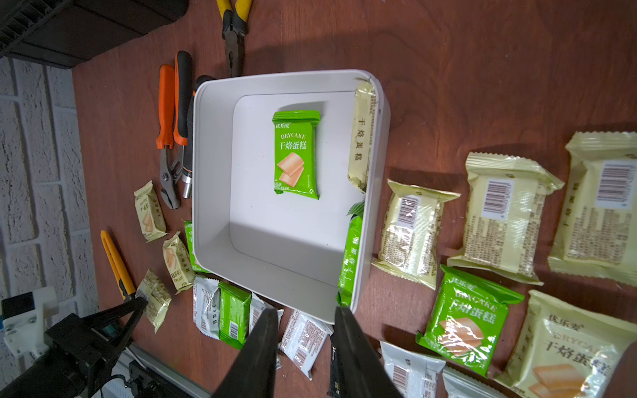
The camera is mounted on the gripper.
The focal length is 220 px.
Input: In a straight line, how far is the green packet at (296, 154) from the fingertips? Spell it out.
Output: Sixteen centimetres.
